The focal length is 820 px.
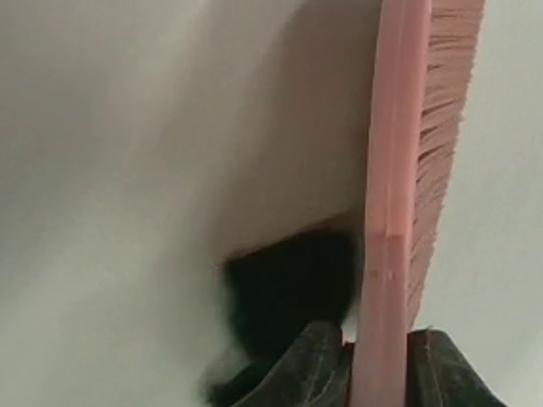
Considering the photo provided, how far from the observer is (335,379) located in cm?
11.2

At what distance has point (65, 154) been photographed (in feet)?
0.629

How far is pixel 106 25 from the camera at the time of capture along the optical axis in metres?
0.186

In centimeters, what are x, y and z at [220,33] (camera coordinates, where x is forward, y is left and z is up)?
(20.3, 1.1, 4.1)

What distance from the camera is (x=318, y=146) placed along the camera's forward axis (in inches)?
9.21

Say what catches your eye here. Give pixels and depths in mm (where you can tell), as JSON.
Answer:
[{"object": "brush", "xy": [419, 127]}, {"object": "black wad", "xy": [284, 296], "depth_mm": 249}]

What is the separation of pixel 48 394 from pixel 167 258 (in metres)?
0.045

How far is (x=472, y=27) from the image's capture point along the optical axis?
23.2cm

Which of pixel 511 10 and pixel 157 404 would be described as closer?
pixel 157 404

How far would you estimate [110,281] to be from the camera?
21.2 centimetres

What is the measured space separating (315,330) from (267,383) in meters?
0.027

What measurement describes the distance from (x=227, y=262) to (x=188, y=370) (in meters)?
0.034

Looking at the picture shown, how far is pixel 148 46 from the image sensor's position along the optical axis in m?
0.193

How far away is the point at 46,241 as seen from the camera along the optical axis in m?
0.198

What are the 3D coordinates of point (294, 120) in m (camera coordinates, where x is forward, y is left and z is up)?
(0.226, -0.007, 0.022)

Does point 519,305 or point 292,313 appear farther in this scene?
point 519,305

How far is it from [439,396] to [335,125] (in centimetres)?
14.2

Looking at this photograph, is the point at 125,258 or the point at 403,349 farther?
the point at 125,258
